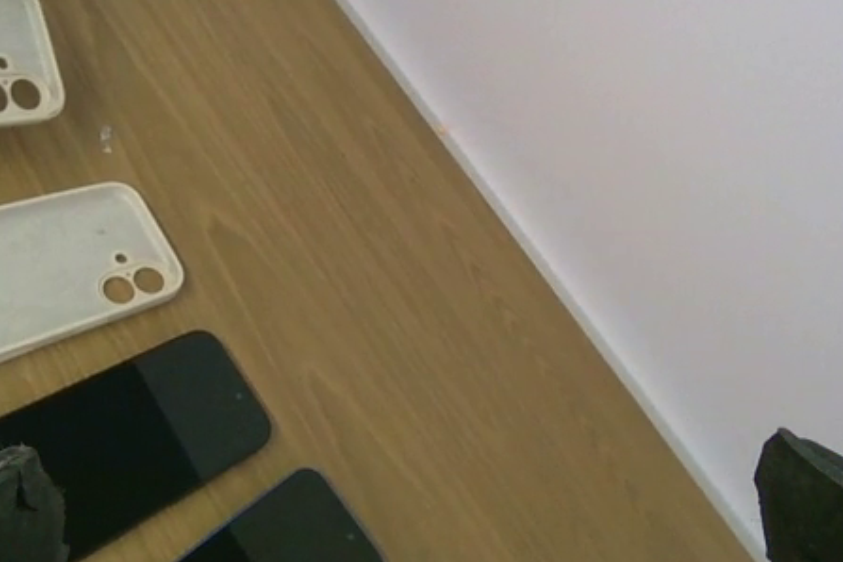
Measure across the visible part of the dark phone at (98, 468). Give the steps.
Physical size ≈ 7.0 cm
Endpoints: (63, 391), (126, 530)
Size in the image = √((126 - 63)² + (530 - 391)²) = 153 px
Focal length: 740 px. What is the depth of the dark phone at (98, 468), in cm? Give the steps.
Distance = focal length × physical size / size in the image = 740 × 7.0 / 153 = 33.9 cm
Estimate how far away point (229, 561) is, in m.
0.33
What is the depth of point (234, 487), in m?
0.36
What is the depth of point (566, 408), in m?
0.51
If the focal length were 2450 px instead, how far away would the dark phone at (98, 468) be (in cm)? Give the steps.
Distance = focal length × physical size / size in the image = 2450 × 7.0 / 153 = 112.1 cm
